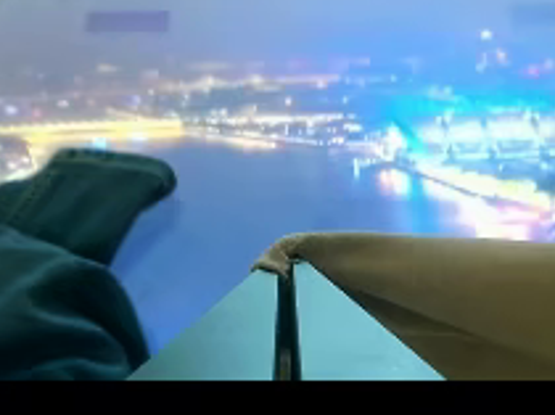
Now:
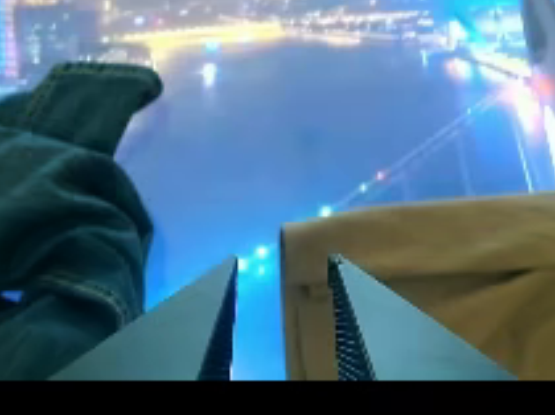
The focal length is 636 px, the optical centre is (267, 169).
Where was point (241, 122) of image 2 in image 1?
[264, 231]
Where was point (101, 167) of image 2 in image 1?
[94, 280]
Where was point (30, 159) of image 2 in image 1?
[10, 266]
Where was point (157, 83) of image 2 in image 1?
[170, 177]
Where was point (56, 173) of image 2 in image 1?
[38, 285]
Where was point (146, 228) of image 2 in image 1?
[142, 357]
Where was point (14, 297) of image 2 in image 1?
out of view
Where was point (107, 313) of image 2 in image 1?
out of view
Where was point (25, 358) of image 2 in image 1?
out of view
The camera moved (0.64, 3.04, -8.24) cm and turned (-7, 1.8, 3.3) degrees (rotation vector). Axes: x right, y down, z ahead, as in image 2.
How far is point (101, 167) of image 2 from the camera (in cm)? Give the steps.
Same point in image 1: (94, 280)
Lens distortion: small
Corrected for the turn = (94, 280) rotated by (7, -1.8, -3.3) degrees = (79, 212)
Disparity in y = 212 - 167 = 45 px
Pixels from centre = 212 - 169 = 43 px
Depth = (focal length * move down - pixels from centre * move ahead) / disparity = (636 * 3.04 - 43 * (-8.24)) / 45 = (1933.44 - (-354.32)) / 45 = 2287.76 / 45 = 50.8 cm
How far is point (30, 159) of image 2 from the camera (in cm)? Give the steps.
Same point in image 1: (10, 266)
Lens distortion: small
Corrected for the turn = (10, 266) rotated by (7, -1.8, -3.3) degrees = (-6, 204)
Disparity in y = 204 - 159 = 45 px
Pixels from centre = 204 - 169 = 35 px
Depth = (focal length * move down - pixels from centre * move ahead) / disparity = (636 * 3.04 - 35 * (-8.24)) / 45 = (1933.44 - (-288.4)) / 45 = 2221.84 / 45 = 49.4 cm
